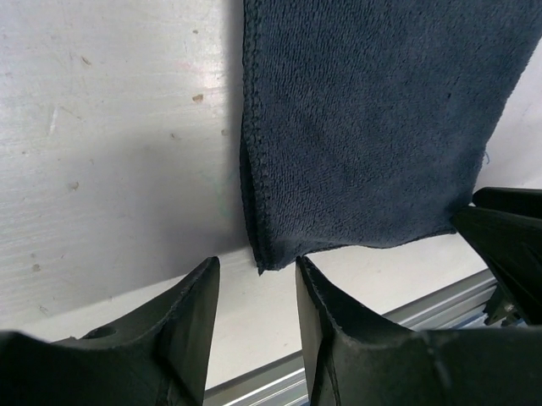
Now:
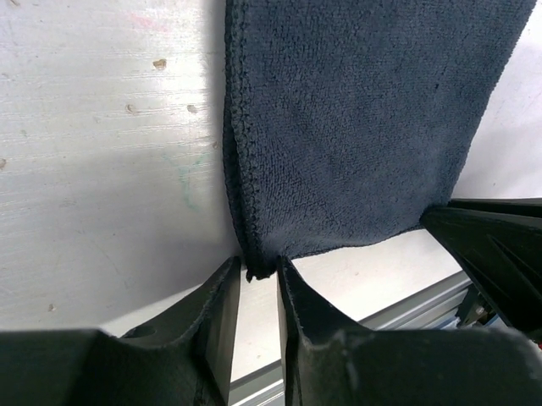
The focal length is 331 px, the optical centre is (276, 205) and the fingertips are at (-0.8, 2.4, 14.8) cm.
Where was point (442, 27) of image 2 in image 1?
[453, 40]
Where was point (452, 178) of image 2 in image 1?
[471, 181]
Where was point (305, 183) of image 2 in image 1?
[314, 191]
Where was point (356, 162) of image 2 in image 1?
[369, 170]
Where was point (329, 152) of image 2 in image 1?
[342, 161]
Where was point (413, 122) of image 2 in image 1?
[426, 130]
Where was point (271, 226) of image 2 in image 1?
[281, 230]
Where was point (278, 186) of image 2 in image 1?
[288, 194]
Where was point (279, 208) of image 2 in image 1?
[289, 214]
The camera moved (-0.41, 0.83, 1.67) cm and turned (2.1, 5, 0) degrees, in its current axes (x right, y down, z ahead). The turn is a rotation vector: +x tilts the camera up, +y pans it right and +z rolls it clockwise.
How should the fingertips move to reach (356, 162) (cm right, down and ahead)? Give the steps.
In image 1: (369, 170)
Lens distortion: small
With the camera's turn undone = (369, 170) rotated by (-2.1, -5, 0) degrees = (338, 183)
Shift in y = 183 - 162 = 21 px
Pixels from centre = 183 - 205 = -22 px
Depth = (focal length · move down - pixels from centre · move ahead) / shift = (331 · 0.83 - (-22) · 1.67) / 21 = (274.73 - (-36.74)) / 21 = 311.47 / 21 = 14.8 cm
Right of the camera = (x - centre x) · depth / focal length = (356 - 276) · 14.8 / 331 = 3.6 cm
Down from the camera = (y - centre y) · depth / focal length = (162 - 205) · 14.8 / 331 = -1.9 cm
From the fingertips = (right, down, depth) - fingertips = (3.6, -1.9, 14.8) - (-0.8, 2.4, 14.8) = (4.4, -4.3, 0.0) cm
Would the fingertips close on that exact spot? no
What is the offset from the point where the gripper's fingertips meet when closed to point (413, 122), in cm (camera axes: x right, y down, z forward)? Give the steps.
In image 1: (426, 130)
Lens distortion: small
With the camera's turn undone = (426, 130) rotated by (-2.1, -5, 0) degrees = (391, 145)
Shift in y = 145 - 122 = 23 px
Pixels from centre = 145 - 205 = -60 px
Depth = (focal length · move down - pixels from centre · move ahead) / shift = (331 · 0.83 - (-60) · 1.67) / 23 = (274.73 - (-100.2)) / 23 = 374.93 / 23 = 16.3 cm
Right of the camera = (x - centre x) · depth / focal length = (413 - 276) · 16.3 / 331 = 6.7 cm
Down from the camera = (y - centre y) · depth / focal length = (122 - 205) · 16.3 / 331 = -4.1 cm
From the fingertips = (right, down, depth) - fingertips = (6.7, -4.1, 16.3) - (-0.8, 2.4, 14.8) = (7.5, -6.5, 1.5) cm
Would the fingertips close on that exact spot? no
